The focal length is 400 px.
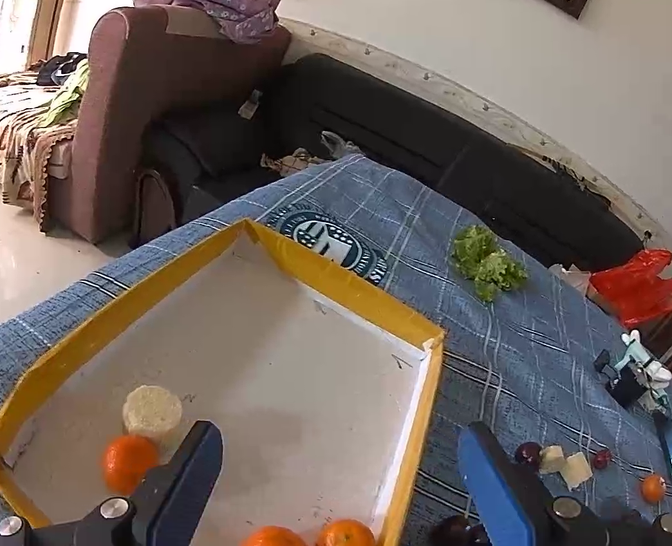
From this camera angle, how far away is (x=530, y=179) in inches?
57.46

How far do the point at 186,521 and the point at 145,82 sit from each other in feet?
4.520

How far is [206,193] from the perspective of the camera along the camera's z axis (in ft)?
3.978

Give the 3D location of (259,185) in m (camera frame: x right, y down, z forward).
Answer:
(-0.271, -0.313, 1.367)

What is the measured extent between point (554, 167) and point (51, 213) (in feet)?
7.157

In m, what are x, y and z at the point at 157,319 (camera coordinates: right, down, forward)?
(-0.142, 0.034, 0.291)

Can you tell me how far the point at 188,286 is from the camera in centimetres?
33.0

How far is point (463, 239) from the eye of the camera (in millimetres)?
632

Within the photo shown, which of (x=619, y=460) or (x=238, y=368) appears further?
(x=619, y=460)

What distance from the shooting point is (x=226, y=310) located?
1.089 ft

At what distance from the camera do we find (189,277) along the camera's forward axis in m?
0.332

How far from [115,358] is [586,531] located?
0.284m

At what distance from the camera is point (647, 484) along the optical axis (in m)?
0.332

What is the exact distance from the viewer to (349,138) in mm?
1578

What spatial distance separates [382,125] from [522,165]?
0.599 metres

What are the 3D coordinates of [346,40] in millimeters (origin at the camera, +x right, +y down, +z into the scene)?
(46, -1119, 1660)

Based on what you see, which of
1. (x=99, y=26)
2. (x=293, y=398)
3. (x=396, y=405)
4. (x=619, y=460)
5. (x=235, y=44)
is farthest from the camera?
(x=235, y=44)

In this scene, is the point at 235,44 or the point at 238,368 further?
the point at 235,44

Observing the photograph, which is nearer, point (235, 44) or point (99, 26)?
point (99, 26)

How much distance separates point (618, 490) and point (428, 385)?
30.3 cm

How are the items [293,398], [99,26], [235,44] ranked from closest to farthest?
[293,398] < [99,26] < [235,44]

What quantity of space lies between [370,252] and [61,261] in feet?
4.428

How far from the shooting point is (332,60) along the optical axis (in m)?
1.623
